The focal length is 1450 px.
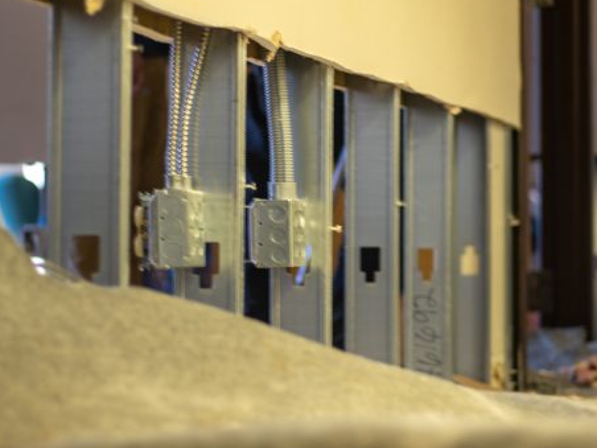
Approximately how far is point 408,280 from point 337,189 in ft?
2.69

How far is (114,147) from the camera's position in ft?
6.69

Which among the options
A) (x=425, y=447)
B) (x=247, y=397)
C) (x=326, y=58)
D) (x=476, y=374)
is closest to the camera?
(x=425, y=447)

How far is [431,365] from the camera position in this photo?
3467 mm

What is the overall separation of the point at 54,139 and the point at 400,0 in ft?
4.28

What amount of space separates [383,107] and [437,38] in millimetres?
355

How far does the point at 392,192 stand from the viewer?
3.14 meters

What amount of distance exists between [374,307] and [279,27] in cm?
82

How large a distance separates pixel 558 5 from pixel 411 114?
1.94 meters

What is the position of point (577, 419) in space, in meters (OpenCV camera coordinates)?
(0.40, 0.28, 2.04)

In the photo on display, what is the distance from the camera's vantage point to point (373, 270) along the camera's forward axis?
3.17 m

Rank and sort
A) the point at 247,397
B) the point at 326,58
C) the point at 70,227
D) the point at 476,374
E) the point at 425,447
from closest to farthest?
the point at 425,447
the point at 247,397
the point at 70,227
the point at 326,58
the point at 476,374

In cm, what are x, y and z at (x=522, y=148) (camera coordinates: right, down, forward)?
(64, -21, 408)

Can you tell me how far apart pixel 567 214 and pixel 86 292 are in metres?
3.62

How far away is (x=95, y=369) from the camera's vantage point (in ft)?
5.27

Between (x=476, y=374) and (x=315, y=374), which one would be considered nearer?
(x=315, y=374)

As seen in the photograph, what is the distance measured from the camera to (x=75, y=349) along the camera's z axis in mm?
1626

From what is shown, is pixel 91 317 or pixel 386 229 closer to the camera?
pixel 91 317

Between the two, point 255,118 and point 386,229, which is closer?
point 386,229

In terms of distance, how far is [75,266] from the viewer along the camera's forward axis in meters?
2.05

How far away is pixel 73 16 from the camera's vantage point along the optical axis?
6.78ft

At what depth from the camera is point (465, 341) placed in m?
3.78

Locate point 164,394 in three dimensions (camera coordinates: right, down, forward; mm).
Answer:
(-146, 186, 1598)
